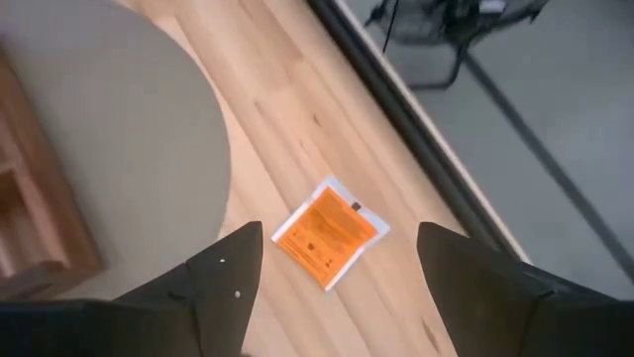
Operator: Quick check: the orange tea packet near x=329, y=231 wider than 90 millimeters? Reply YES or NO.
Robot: NO
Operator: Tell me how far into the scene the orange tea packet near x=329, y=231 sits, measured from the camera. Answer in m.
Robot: About 0.28 meters
